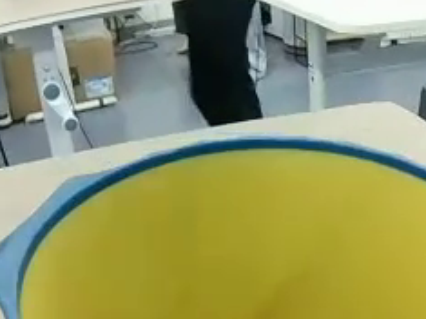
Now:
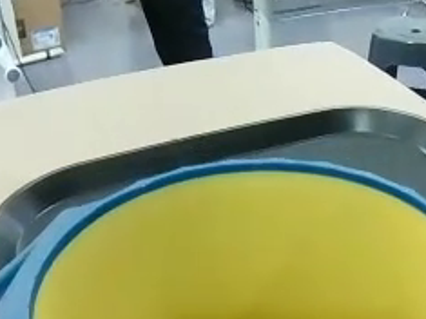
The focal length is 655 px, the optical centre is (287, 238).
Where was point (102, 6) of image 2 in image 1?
[155, 56]
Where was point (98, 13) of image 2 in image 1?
[151, 63]
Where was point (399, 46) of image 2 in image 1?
out of view
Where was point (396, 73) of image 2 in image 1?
out of view
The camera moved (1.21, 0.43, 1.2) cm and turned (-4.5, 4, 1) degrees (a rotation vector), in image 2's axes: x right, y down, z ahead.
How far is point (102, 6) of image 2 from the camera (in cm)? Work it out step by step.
Same point in image 1: (155, 56)
Lens distortion: too large to triangulate
Depth by eye ≈ 369.2 cm
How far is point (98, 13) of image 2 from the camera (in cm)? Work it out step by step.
Same point in image 1: (151, 63)
Lens distortion: too large to triangulate
Depth by eye ≈ 356.3 cm
